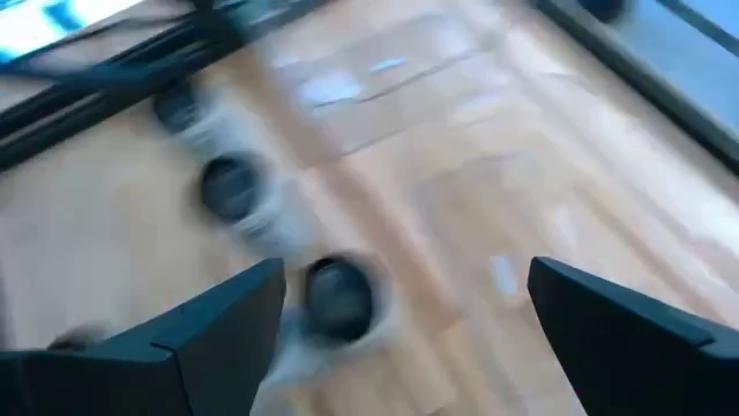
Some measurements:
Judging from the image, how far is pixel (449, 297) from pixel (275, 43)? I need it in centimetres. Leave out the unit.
40.7
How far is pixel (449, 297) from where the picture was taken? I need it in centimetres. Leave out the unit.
36.4
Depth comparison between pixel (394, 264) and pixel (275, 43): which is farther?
pixel (275, 43)
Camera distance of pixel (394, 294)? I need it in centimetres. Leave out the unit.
37.0
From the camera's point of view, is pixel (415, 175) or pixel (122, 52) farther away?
pixel (122, 52)
